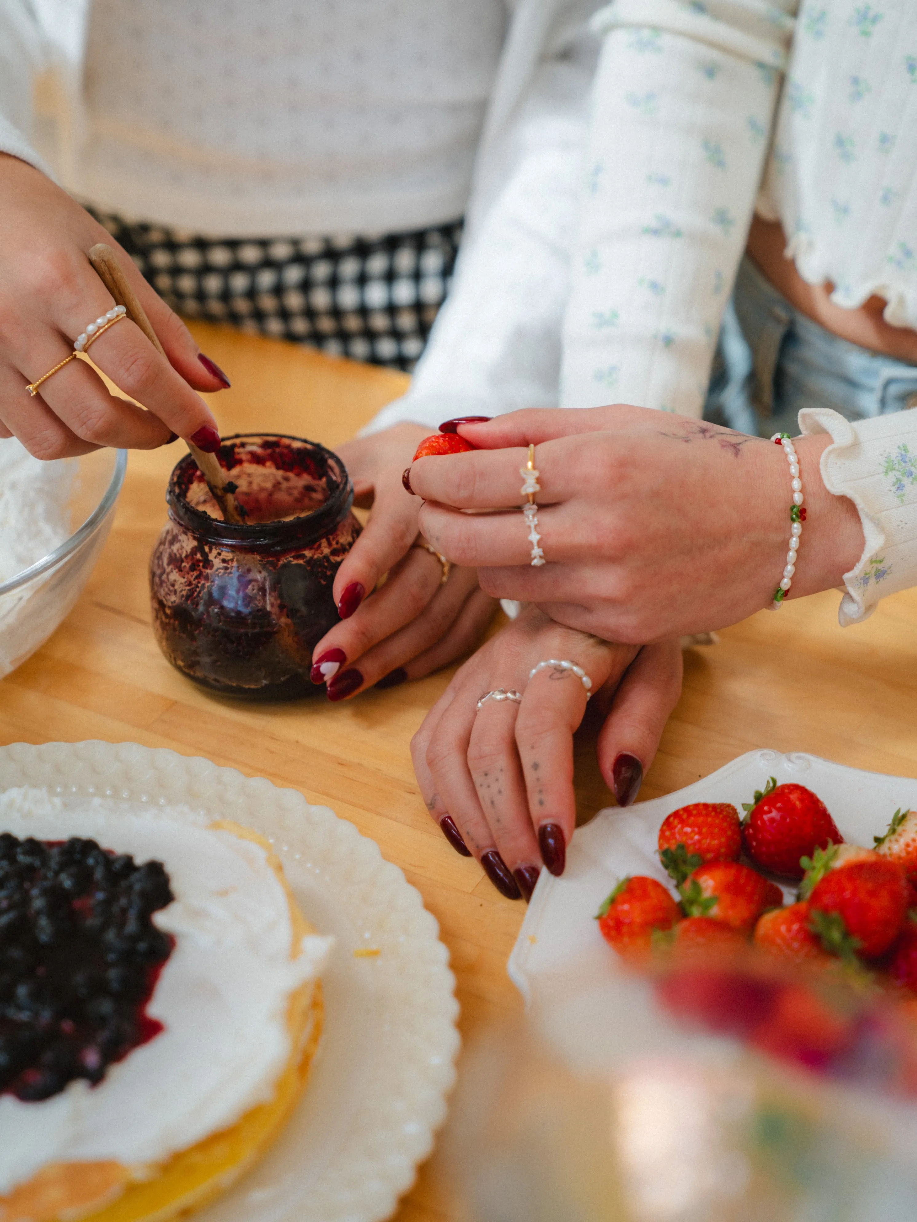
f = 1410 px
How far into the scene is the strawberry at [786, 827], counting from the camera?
45.8 centimeters
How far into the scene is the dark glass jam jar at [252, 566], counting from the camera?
51.3 centimeters
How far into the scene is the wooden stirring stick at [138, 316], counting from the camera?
49.7 centimeters
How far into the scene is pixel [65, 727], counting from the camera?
53.8 centimeters
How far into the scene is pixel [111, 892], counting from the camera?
42.2 centimeters
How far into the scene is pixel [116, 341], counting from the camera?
48.7 centimeters
